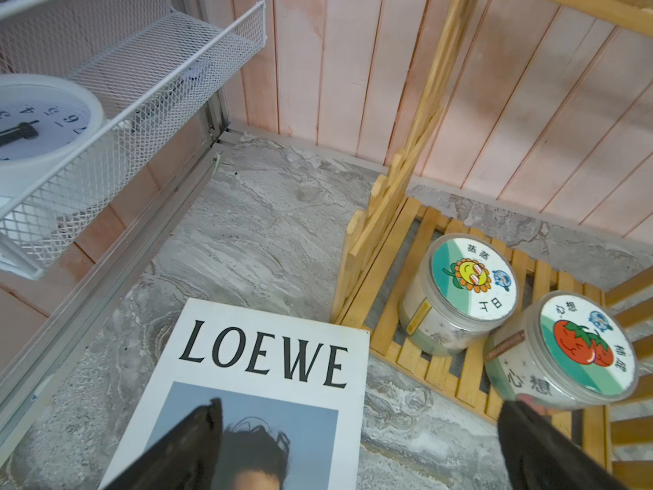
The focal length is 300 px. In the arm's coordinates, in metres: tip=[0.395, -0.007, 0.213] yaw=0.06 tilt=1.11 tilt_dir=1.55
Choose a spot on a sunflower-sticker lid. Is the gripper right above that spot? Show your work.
Sunflower-sticker lid: pixel (474, 278)
Where the gripper would land: (326, 449)
Error right in the picture ~ 0.111 m
Error up in the picture ~ 0.109 m
Picture right, in the arm's axes = (cos(yaw), sin(yaw)) = (cos(0.06), sin(0.06)) = (0.998, 0.060)
Picture up, in the arm's axes = (-sin(yaw), cos(yaw)) = (-0.060, 0.998)
Move = error right * picture right + error up * picture up = 0.111 * (0.998, 0.060) + 0.109 * (-0.060, 0.998) = (0.104, 0.115) m
Goal = tip + move = (0.395, -0.007) + (0.104, 0.115) = (0.499, 0.108) m
Length of the move = sqrt(0.104**2 + 0.115**2) = 0.155 m
Lined up (within 0.02 m)? 0.155 >= 0.02, so no
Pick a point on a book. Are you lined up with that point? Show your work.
Book: pixel (284, 368)
Where the gripper would land: (326, 449)
Error right in the picture ~ -0.039 m
Error up in the picture ~ 0.053 m
Picture right, in the arm's axes = (cos(yaw), sin(yaw)) = (cos(0.06), sin(0.06)) = (0.998, 0.060)
Picture up, in the arm's axes = (-sin(yaw), cos(yaw)) = (-0.060, 0.998)
Move = error right * picture right + error up * picture up = -0.039 * (0.998, 0.060) + 0.053 * (-0.060, 0.998) = (-0.042, 0.051) m
Goal = tip + move = (0.395, -0.007) + (-0.042, 0.051) = (0.353, 0.044) m
Length of the move = sqrt((-0.042)**2 + 0.051**2) = 0.066 m
Lined up (within 0.02 m)? 0.066 >= 0.02, so no
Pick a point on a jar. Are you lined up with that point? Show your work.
Jar: pixel (460, 300)
Where the gripper would land: (326, 449)
Error right in the picture ~ 0.095 m
Error up in the picture ~ 0.089 m
Picture right, in the arm's axes = (cos(yaw), sin(yaw)) = (cos(0.06), sin(0.06)) = (0.998, 0.060)
Picture up, in the arm's axes = (-sin(yaw), cos(yaw)) = (-0.060, 0.998)
Move = error right * picture right + error up * picture up = 0.095 * (0.998, 0.060) + 0.089 * (-0.060, 0.998) = (0.089, 0.095) m
Goal = tip + move = (0.395, -0.007) + (0.089, 0.095) = (0.484, 0.088) m
Length of the move = sqrt(0.089**2 + 0.095**2) = 0.130 m
Lined up (within 0.02 m)? 0.130 >= 0.02, so no
